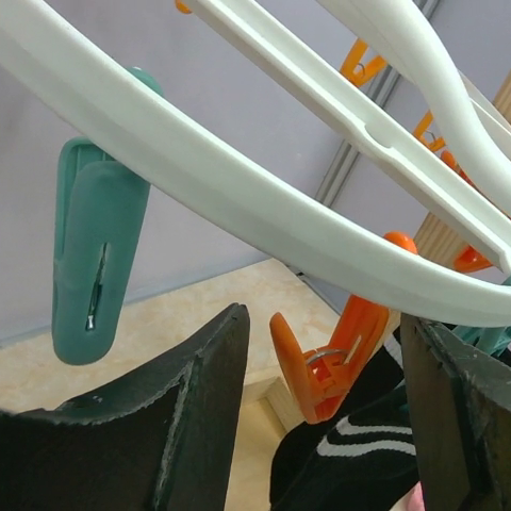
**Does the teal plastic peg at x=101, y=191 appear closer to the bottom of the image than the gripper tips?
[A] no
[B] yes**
A

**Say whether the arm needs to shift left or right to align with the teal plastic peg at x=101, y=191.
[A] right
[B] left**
B

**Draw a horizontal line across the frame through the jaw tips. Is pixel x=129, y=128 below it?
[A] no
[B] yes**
A

